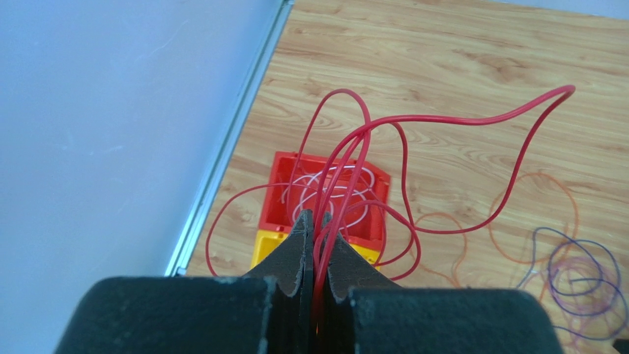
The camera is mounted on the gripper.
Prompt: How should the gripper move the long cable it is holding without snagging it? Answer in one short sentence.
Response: Lift it slowly and keep its loose loops clear of the bins and the other cables.

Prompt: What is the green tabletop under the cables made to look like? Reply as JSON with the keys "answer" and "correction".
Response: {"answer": "wood grain", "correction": "The tabletop is light brown, not green."}

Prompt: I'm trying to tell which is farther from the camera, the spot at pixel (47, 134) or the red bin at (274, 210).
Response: The red bin at (274, 210).

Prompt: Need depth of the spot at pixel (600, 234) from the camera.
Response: 0.476 m.

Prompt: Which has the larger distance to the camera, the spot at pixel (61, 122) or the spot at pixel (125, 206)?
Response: The spot at pixel (125, 206).

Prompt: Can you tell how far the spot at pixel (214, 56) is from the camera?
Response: 0.547 m.

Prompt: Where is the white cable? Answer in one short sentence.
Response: The white cable is coiled in the red bin.

